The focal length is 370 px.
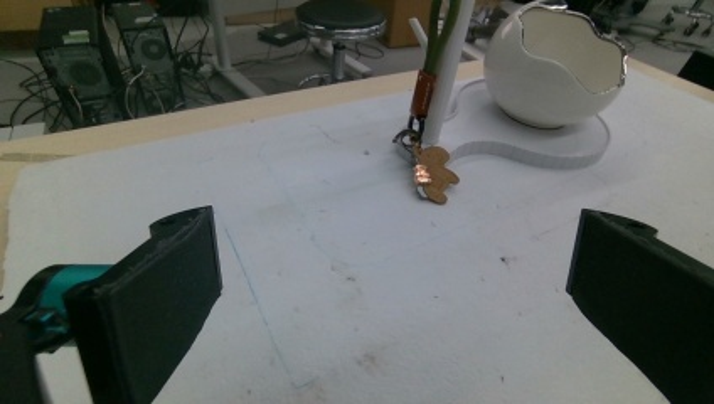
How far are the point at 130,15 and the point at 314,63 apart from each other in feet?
2.820

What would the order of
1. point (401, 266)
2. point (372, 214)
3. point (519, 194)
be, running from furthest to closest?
point (519, 194)
point (372, 214)
point (401, 266)

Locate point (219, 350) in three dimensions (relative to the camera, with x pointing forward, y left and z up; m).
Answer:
(0.201, 0.076, -0.082)

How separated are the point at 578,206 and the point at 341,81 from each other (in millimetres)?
1322

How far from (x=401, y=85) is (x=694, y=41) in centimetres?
379.5

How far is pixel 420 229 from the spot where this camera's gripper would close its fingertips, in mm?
173

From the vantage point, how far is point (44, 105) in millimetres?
1493

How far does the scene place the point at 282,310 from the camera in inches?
8.76

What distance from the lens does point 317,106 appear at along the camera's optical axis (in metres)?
0.433

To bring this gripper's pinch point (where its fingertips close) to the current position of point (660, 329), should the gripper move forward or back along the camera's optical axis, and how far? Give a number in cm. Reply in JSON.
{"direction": "back", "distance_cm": 4.4}

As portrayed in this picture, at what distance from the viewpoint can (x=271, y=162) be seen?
1.066 feet

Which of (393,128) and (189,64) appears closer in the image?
(393,128)

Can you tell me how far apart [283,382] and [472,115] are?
1.047 feet

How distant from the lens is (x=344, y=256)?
10.11 inches

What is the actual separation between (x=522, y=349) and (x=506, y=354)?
0.040ft

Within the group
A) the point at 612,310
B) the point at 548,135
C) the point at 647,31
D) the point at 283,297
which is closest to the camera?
the point at 612,310

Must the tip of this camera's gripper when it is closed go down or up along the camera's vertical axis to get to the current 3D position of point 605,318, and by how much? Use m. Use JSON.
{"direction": "down", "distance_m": 0.019}

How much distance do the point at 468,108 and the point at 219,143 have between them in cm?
26.4

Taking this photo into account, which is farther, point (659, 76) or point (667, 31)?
point (667, 31)

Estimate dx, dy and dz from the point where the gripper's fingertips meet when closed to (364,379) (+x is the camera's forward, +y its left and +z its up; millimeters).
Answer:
(83, 6, -89)

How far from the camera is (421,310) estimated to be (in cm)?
23.1

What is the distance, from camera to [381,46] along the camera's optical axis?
7.479ft

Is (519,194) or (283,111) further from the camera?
(283,111)

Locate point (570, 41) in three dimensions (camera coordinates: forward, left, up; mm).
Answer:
(394, -231, 175)

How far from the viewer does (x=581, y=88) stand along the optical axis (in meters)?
0.323

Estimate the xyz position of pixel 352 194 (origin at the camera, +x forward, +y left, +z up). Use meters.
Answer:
(0.304, 0.004, 0.006)

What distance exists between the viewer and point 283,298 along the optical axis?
22.8 cm
